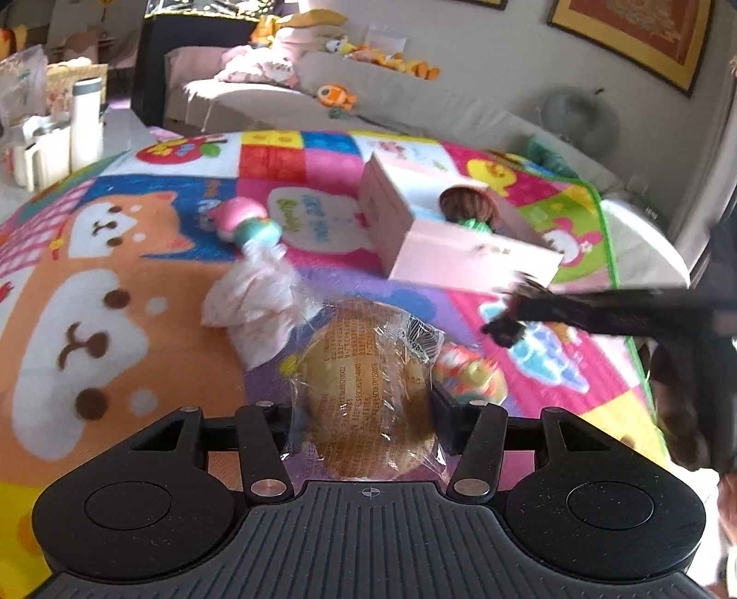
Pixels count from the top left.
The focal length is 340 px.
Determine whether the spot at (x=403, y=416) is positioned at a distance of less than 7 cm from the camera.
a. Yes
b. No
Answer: b.
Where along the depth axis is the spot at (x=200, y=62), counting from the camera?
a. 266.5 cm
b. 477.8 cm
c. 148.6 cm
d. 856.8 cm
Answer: c.
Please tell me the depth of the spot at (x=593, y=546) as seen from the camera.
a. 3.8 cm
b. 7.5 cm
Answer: a.
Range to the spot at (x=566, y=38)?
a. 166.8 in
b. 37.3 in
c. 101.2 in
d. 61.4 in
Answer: b.
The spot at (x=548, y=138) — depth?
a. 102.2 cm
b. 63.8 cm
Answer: a.
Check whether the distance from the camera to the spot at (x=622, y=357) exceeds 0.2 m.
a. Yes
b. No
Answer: a.
